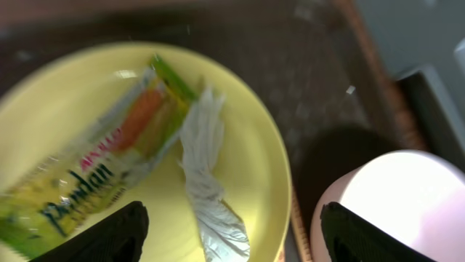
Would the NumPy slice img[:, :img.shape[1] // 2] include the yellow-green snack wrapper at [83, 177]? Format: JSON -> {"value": "yes"}
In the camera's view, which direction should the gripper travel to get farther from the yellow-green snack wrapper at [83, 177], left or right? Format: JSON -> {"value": "right"}
